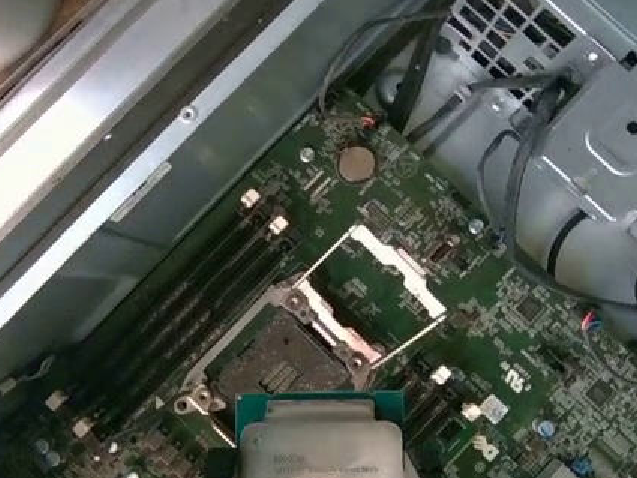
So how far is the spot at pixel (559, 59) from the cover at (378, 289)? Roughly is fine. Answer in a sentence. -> In the real scene, the spot at pixel (559, 59) and the cover at (378, 289) are separated by 14 cm, point to point.
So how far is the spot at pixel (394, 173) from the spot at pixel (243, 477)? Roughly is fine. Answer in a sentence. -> In the real scene, the spot at pixel (394, 173) and the spot at pixel (243, 477) are separated by 21 cm, point to point.
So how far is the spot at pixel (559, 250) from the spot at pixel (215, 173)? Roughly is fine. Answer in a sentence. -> In the real scene, the spot at pixel (559, 250) and the spot at pixel (215, 173) are separated by 20 cm, point to point.
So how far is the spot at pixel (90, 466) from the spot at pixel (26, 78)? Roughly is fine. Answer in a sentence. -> In the real scene, the spot at pixel (90, 466) and the spot at pixel (26, 78) are separated by 23 cm, point to point.
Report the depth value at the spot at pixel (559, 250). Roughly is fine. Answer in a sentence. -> The spot at pixel (559, 250) has a depth from the camera of 34 cm.
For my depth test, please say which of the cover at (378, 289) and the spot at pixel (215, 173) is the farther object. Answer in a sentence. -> Of the cover at (378, 289) and the spot at pixel (215, 173), the camera is farther from the cover at (378, 289).
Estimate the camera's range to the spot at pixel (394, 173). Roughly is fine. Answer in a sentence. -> In this image, the depth of the spot at pixel (394, 173) is roughly 33 cm.
